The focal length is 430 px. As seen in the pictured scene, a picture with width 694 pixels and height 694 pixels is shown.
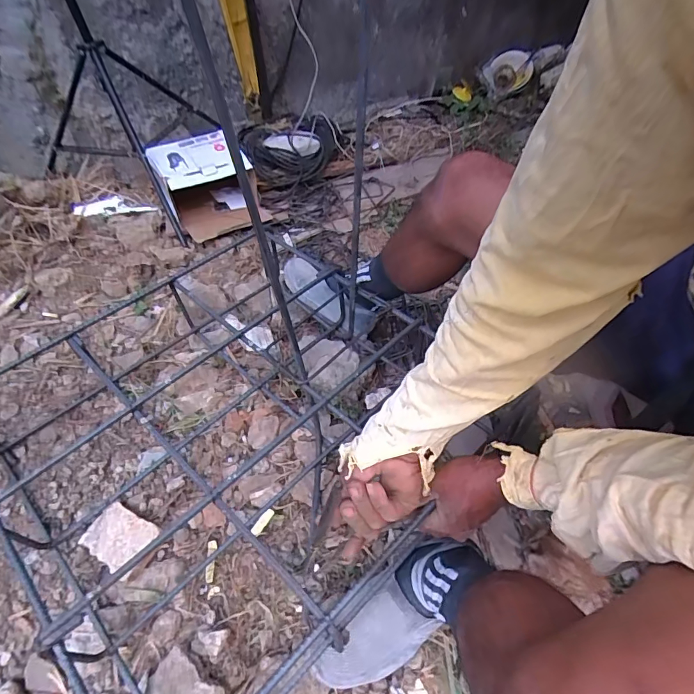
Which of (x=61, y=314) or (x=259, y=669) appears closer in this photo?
(x=259, y=669)

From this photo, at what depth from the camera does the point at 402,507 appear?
0.433 m

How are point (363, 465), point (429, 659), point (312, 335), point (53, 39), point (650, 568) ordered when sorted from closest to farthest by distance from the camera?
point (650, 568) → point (363, 465) → point (429, 659) → point (312, 335) → point (53, 39)

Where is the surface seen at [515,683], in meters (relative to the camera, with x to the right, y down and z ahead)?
(0.096, 0.192, 0.247)

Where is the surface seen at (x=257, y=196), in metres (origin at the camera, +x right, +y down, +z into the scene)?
(-0.250, -0.419, 1.208)

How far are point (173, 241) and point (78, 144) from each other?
472 mm

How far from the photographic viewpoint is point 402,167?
1386 millimetres

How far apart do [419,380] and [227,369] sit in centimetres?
53.1

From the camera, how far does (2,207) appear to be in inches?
43.06

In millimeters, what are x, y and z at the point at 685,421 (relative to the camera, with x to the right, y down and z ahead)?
(332, 74, 426)

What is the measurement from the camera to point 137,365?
806mm

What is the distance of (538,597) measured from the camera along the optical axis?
13.24 inches

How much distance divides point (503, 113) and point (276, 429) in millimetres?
1505

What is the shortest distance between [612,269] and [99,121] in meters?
1.426

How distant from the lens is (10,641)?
547 millimetres

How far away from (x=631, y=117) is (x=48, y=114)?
1457 millimetres

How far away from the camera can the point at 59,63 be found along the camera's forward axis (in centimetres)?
111.4

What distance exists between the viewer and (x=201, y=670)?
53.3 cm

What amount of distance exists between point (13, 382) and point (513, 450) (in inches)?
33.19

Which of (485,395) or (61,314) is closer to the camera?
(485,395)

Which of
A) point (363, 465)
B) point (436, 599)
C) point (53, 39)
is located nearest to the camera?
point (363, 465)

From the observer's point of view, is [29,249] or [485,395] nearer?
[485,395]

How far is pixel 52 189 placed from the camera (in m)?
1.161
